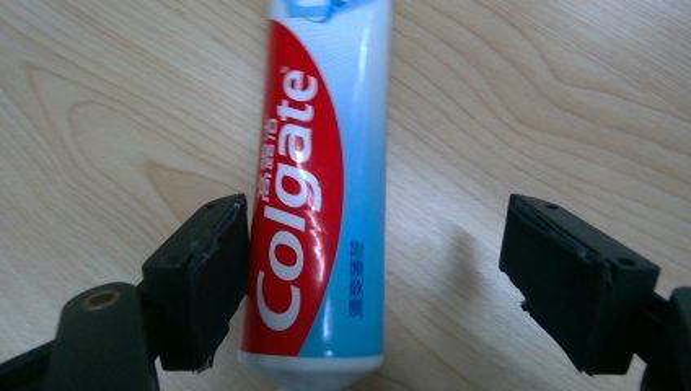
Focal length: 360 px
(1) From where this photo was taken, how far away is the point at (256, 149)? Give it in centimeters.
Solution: Depth: 13.4 cm.
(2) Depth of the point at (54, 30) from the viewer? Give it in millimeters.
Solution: The point at (54, 30) sits about 150 mm away.
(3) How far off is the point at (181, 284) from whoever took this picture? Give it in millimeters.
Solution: Around 61 mm.
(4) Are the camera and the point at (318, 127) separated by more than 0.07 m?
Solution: Yes.
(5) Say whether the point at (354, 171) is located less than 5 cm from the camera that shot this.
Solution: No.
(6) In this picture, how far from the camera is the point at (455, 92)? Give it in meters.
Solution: Close to 0.138 m.
